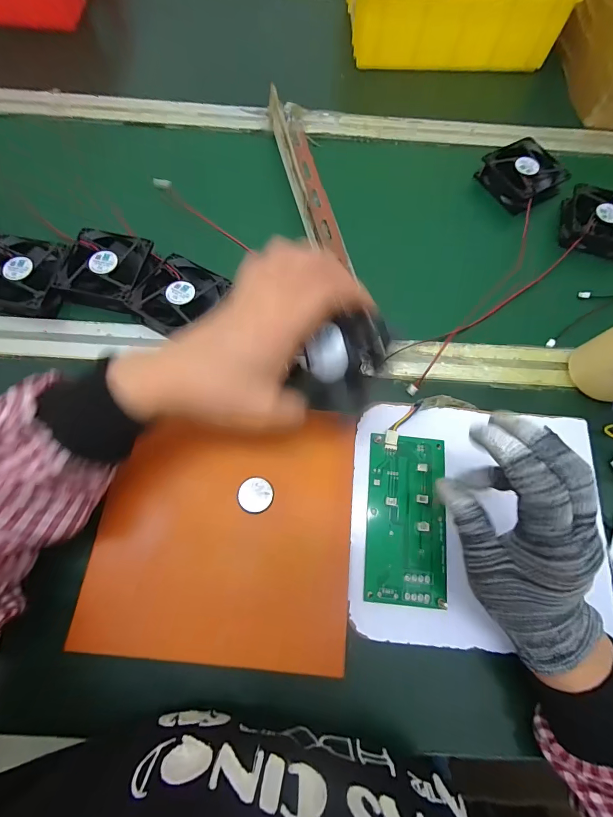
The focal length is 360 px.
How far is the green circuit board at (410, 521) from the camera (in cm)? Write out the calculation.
Edges: (410, 436), (403, 605)
Actual size ≈ 14.1 cm
Size in pixels = √((410 − 403)² + (605 − 436)²) = 169 px
Depth = focal length × actual size / size in pixels = 360 × 14.1 / 169 = 30.0 cm
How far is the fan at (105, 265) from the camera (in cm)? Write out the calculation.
Edges: (68, 253), (147, 272)
Actual size ≈ 8.5 cm
Size in pixels = √((147 − 68)² + (272 − 253)²) = 81 px
Depth = focal length × actual size / size in pixels = 360 × 8.5 / 81 = 37.8 cm
